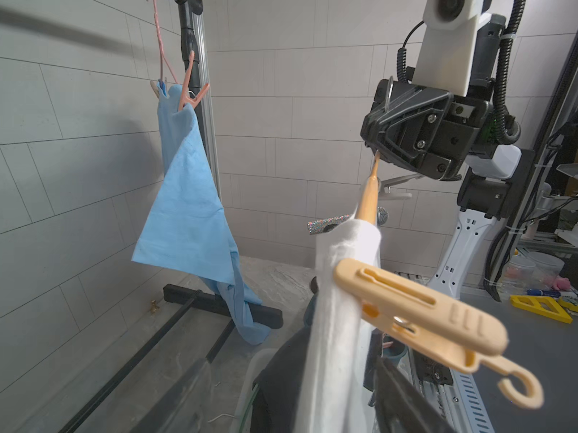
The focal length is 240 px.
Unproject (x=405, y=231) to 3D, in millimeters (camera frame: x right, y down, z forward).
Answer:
(410, 52, 843)

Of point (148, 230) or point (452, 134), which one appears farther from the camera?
point (148, 230)

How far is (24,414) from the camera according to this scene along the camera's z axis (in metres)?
0.450

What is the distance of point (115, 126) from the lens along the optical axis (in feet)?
1.923

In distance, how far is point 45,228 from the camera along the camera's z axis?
47.0 centimetres

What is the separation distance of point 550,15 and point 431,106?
2.259ft

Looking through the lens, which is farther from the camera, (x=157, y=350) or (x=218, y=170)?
(x=218, y=170)

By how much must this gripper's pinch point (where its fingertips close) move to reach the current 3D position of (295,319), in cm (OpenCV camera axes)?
(1.6, 21.7, 57.5)

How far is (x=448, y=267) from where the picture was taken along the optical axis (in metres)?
0.547

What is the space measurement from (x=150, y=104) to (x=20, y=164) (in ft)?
1.072

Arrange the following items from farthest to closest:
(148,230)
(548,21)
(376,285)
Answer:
(548,21) > (148,230) > (376,285)

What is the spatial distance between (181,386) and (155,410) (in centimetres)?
1.2

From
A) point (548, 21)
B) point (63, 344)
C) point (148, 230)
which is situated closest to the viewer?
point (148, 230)

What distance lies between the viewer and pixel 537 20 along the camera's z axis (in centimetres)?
58.1

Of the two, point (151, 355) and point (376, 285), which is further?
point (151, 355)

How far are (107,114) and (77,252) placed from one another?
29.6 centimetres

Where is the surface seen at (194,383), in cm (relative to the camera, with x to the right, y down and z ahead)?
(-3.0, 5.0, 7.6)

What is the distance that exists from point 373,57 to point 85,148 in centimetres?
76.3

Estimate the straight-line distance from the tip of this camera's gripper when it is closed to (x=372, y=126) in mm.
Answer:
185

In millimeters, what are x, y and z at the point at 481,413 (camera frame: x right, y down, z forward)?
(373, 356, 442)

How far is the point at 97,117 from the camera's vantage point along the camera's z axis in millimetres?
546

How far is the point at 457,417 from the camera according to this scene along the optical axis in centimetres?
43.8

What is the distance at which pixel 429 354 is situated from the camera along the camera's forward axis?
88 mm

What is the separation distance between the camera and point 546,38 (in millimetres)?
585

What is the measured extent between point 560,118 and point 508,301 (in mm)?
502

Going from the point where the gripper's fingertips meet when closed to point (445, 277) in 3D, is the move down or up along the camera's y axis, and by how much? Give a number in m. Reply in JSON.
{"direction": "down", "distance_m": 0.079}

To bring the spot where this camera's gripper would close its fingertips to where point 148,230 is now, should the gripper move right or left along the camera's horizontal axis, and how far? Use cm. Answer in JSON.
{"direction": "left", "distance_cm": 17.2}
